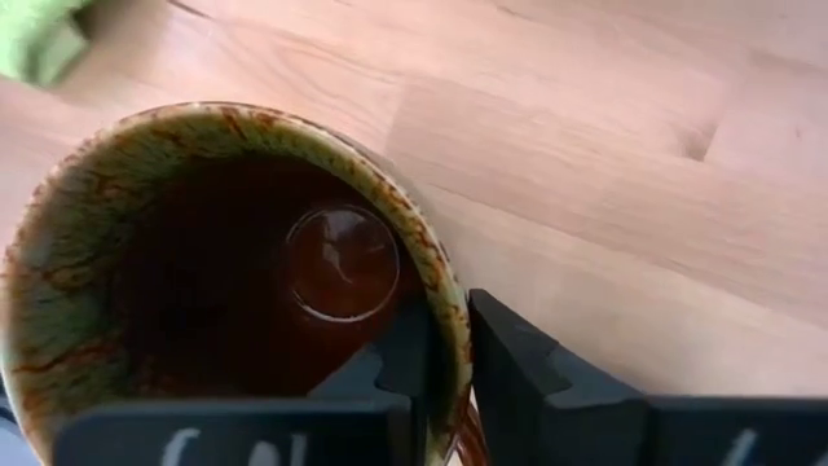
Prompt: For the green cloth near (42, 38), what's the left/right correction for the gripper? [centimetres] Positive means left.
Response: +18.9

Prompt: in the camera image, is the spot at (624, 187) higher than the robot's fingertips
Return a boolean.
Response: True

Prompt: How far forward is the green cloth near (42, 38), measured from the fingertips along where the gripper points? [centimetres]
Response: 12.4

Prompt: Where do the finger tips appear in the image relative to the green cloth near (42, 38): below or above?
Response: Below

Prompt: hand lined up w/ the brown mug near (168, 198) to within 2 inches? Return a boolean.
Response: False

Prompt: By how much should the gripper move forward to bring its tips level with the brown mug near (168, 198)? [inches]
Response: 0.4

